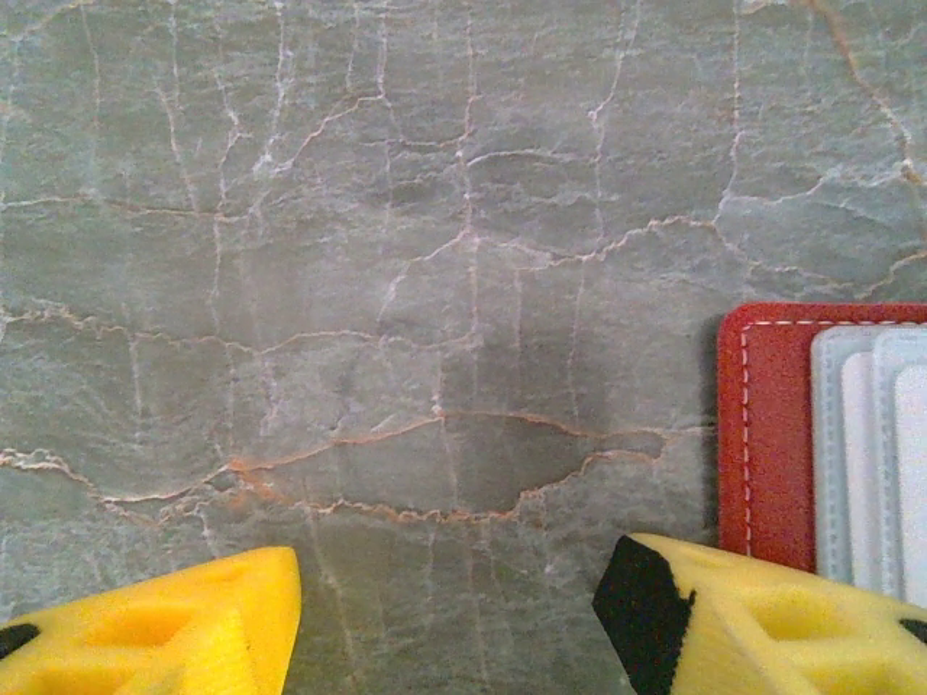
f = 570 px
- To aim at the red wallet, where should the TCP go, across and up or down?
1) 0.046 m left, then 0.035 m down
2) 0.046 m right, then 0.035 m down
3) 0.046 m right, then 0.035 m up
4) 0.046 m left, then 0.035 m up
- 3
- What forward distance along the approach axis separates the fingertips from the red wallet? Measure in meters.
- 0.011 m
